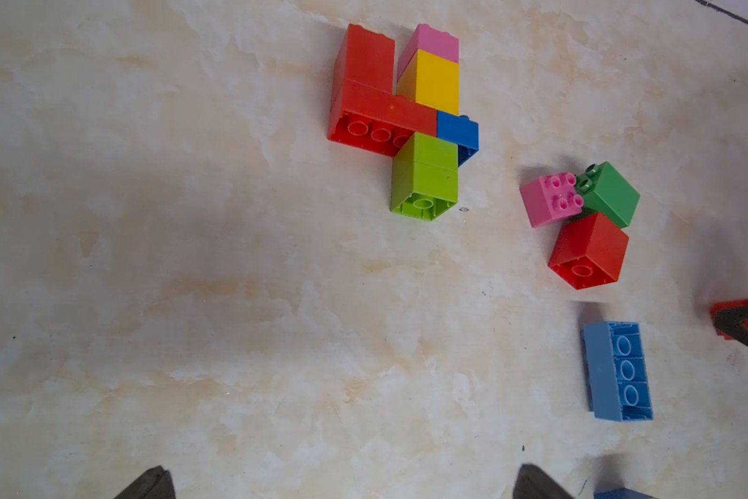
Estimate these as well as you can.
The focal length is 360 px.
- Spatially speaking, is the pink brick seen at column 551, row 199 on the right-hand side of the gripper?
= yes
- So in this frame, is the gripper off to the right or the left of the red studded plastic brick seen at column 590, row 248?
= left
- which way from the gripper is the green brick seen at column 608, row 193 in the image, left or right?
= right
